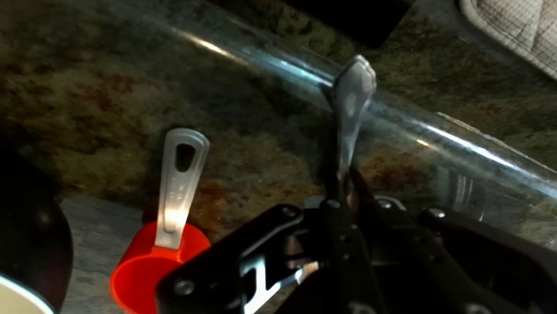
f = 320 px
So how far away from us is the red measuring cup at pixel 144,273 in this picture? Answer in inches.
approximately 7.6 in
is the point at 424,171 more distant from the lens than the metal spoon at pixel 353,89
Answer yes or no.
yes
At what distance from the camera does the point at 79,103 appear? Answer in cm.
approximately 14.2 cm
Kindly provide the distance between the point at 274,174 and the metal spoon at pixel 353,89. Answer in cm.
approximately 6.1 cm
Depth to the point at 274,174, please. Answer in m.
approximately 0.172 m
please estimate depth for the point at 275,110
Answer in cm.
approximately 14.4 cm
